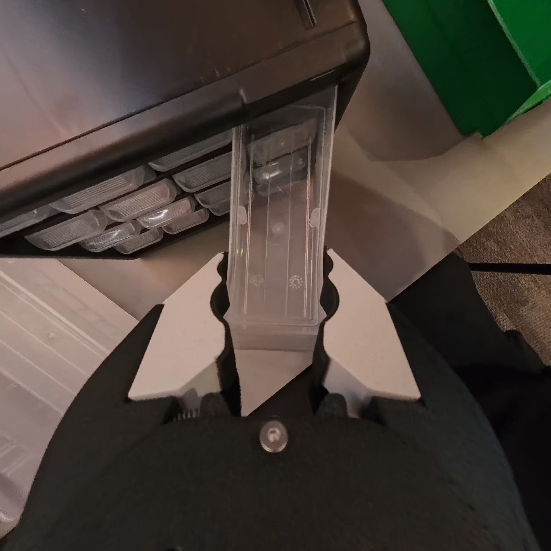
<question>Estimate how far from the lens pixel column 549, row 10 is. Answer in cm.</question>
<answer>30.6</answer>
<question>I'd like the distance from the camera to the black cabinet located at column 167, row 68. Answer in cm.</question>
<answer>10.4</answer>
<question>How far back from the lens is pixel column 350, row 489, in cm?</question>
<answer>4.2</answer>
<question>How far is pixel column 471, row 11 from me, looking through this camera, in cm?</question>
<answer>22.8</answer>
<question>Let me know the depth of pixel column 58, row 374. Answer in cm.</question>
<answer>33.4</answer>
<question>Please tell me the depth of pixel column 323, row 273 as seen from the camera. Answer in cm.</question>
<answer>12.9</answer>
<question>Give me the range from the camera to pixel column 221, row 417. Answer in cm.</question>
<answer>5.3</answer>
